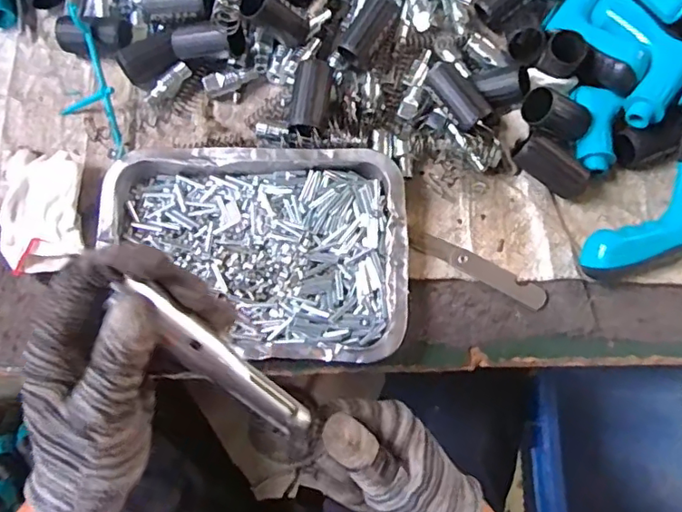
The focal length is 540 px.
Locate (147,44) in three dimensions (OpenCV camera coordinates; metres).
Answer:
(-0.183, -0.200, 0.516)

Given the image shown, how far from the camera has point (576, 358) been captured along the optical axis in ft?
1.53

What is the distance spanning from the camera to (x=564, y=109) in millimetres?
472

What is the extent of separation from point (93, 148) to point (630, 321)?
0.52m

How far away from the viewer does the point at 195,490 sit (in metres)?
0.56

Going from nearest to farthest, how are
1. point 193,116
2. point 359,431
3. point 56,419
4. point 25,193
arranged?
1. point 56,419
2. point 359,431
3. point 25,193
4. point 193,116

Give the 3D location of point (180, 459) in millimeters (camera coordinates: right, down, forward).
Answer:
(-164, 208, 557)

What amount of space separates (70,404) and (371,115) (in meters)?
0.36

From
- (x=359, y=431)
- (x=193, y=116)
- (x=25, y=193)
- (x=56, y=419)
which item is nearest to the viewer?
(x=56, y=419)

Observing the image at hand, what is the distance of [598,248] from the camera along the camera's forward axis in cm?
46.4

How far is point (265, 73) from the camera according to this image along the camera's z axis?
20.80 inches

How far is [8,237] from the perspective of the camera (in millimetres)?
462

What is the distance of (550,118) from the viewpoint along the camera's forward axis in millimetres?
465

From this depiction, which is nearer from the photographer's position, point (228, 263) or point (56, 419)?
point (56, 419)

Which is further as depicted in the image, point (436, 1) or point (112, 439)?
point (436, 1)

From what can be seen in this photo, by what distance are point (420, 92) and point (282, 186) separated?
155mm

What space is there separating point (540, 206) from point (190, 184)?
318 mm

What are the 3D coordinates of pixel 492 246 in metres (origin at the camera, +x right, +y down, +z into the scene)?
(0.138, -0.009, 0.494)

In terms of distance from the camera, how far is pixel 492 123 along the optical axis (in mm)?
517

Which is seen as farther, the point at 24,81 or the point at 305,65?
the point at 24,81

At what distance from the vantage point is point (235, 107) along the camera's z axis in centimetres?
53.0

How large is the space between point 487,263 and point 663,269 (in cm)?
15.7

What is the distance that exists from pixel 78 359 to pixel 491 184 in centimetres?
38.5
